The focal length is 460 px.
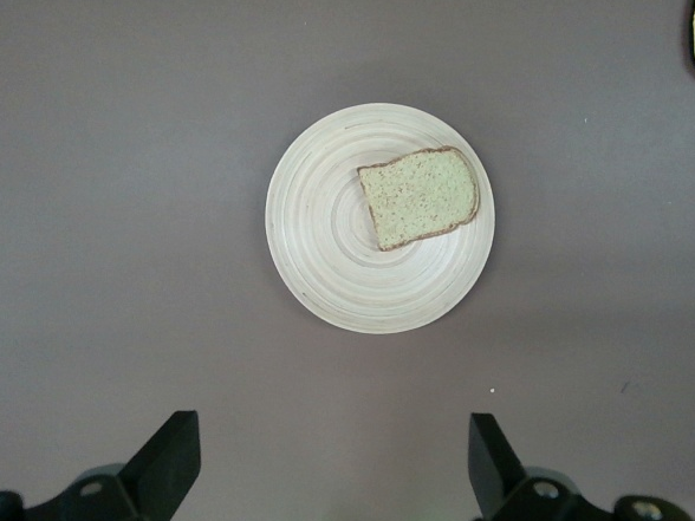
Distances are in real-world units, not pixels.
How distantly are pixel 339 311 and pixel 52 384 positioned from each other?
469 mm

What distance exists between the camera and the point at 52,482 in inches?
29.04

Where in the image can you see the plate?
(336, 251)

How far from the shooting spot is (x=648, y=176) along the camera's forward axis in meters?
0.599

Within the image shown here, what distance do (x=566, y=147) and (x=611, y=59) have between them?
0.402ft

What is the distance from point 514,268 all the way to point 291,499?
0.487 metres

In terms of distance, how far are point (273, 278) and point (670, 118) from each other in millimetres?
580

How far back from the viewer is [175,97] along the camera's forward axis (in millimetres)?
643

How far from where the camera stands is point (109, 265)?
0.683 metres

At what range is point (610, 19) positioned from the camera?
58.0 centimetres

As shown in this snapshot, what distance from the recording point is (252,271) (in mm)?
668

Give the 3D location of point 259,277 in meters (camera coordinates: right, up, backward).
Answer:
(-0.127, -0.024, -0.669)

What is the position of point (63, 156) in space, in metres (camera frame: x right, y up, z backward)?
(-0.407, 0.149, -0.668)

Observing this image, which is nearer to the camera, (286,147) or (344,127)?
(344,127)

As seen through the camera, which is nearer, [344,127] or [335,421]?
[344,127]

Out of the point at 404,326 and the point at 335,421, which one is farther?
the point at 335,421

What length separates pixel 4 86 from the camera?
0.662m

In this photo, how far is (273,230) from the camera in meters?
0.619
